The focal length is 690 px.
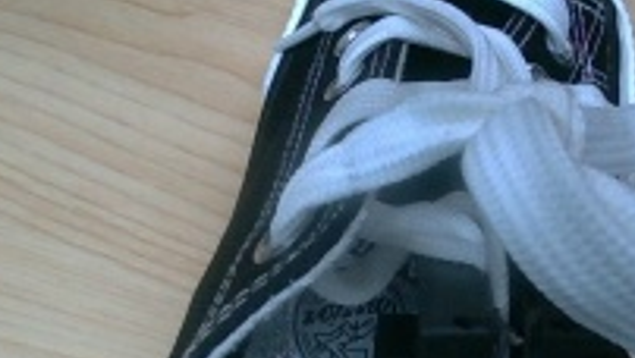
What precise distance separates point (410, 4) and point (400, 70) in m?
0.014

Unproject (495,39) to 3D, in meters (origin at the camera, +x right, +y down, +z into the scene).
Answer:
(0.036, -0.028, 0.139)

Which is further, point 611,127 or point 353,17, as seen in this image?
point 353,17

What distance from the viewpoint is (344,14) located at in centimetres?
16.2

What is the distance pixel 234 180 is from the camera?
0.679 ft

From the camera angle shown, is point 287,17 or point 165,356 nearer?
point 165,356

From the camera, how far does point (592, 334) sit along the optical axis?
77 mm

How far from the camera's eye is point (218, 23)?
0.768 feet

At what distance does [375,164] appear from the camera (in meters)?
0.100

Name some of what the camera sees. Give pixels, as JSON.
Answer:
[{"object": "laces", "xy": [630, 208]}]

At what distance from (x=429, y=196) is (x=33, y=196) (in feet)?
0.472

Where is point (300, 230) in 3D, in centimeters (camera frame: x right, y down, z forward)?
(-0.2, 0.8, 10.8)

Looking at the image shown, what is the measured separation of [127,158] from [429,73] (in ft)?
0.349

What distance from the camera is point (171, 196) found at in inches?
8.18

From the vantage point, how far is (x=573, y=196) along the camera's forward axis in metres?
0.083

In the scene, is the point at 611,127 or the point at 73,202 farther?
the point at 73,202

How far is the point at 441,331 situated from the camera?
7.9 centimetres
